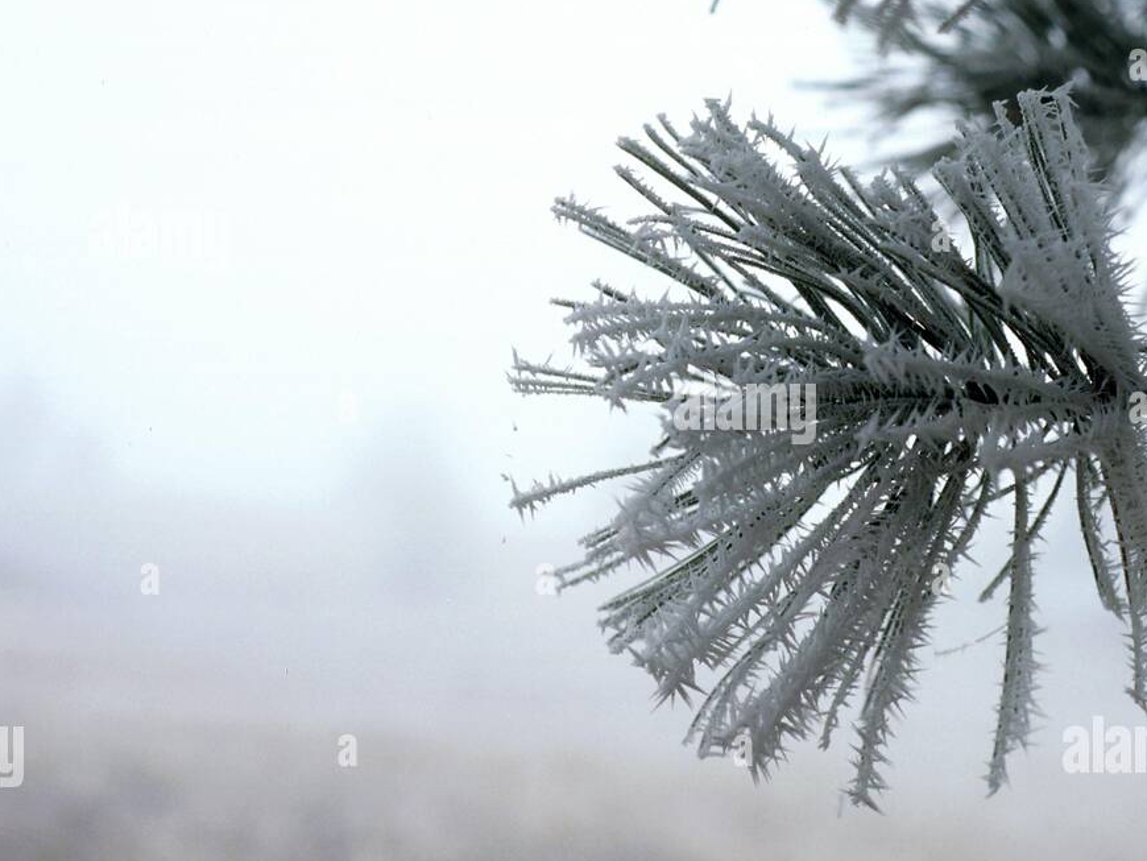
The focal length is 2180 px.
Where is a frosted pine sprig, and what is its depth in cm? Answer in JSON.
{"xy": [883, 431], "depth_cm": 35.6}
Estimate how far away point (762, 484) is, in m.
0.368
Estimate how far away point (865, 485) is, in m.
0.384
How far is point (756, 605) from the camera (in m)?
0.368
